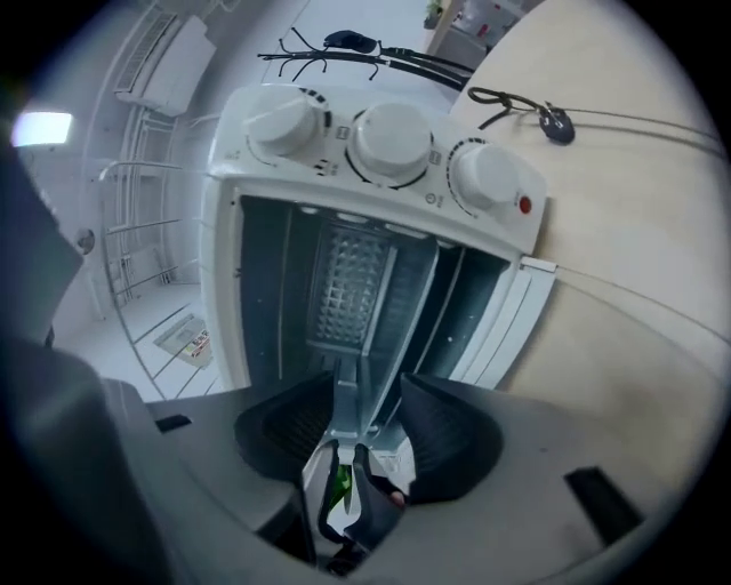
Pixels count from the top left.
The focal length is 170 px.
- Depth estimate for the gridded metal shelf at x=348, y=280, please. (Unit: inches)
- It's roughly 14.6 in from the lens.
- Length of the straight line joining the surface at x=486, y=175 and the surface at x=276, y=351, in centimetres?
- About 28.1 cm, straight-line.
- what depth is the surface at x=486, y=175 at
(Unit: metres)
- 0.073 m.
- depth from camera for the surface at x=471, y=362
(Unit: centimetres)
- 14.0 cm, roughly.
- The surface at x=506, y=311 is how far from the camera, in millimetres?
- About 118 mm from the camera.
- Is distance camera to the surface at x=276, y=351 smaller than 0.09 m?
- no
